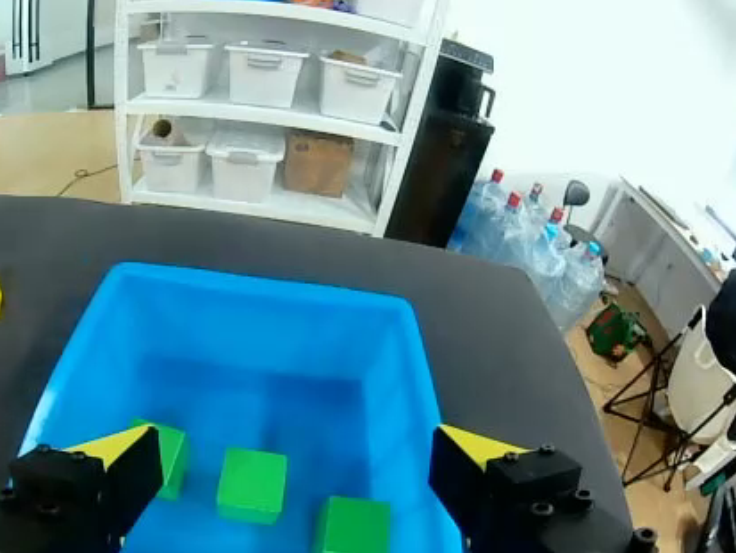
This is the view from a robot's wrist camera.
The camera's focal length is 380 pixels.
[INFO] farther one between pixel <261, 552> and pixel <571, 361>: Pixel <571, 361>.
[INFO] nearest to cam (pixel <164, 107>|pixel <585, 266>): Pixel <164, 107>.
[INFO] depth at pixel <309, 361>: 8.9 inches.
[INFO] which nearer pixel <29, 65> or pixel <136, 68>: Pixel <136, 68>.
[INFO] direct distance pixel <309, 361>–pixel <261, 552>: 4.6 inches.
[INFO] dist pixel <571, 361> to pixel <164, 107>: 55.7 inches.
